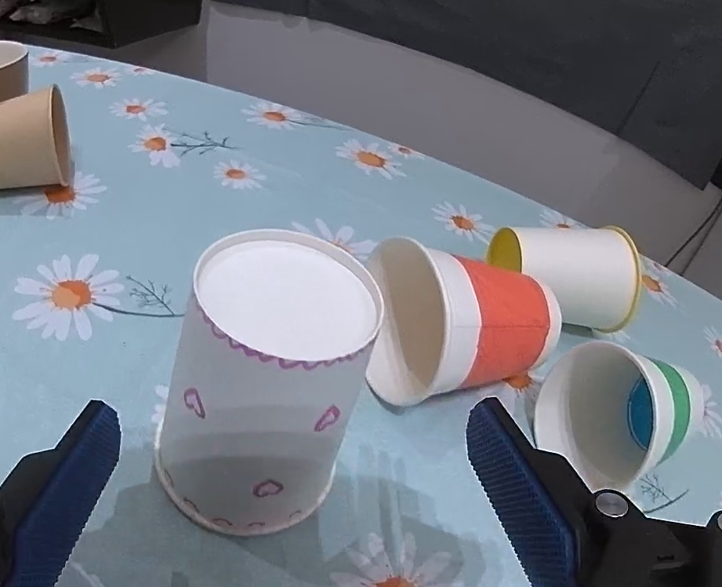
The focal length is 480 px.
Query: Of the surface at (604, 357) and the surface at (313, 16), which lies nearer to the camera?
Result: The surface at (604, 357).
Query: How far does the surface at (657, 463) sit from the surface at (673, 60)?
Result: Roughly 34.6 inches.
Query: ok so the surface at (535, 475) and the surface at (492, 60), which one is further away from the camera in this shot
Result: The surface at (492, 60).
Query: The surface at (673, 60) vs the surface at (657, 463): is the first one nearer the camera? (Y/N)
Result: N.
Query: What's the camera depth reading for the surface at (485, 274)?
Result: Roughly 8.5 inches.
